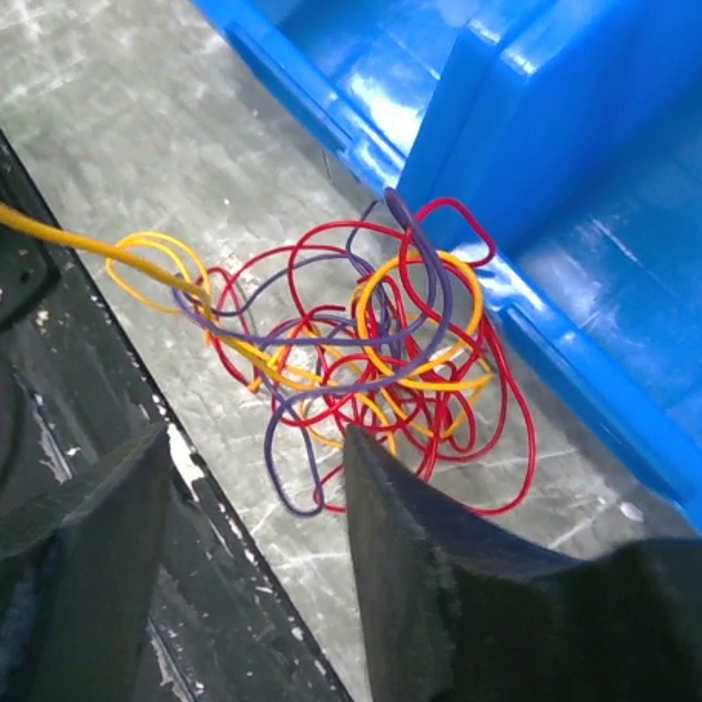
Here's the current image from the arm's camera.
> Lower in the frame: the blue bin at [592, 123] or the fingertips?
The fingertips.
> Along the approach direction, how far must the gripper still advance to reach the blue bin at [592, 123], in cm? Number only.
9.5
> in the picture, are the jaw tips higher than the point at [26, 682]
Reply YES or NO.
YES.
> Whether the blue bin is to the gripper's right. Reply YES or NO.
YES.
